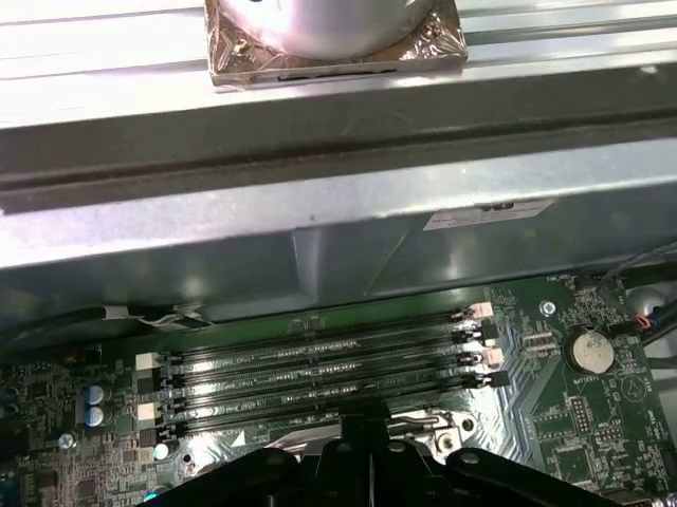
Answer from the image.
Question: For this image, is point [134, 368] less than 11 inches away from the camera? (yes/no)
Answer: Yes

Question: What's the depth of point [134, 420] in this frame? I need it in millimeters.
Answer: 187 millimeters

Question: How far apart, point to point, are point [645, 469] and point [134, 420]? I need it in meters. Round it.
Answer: 0.24 meters

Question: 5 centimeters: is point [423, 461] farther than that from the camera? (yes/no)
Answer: Yes

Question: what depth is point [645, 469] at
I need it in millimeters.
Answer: 193 millimeters

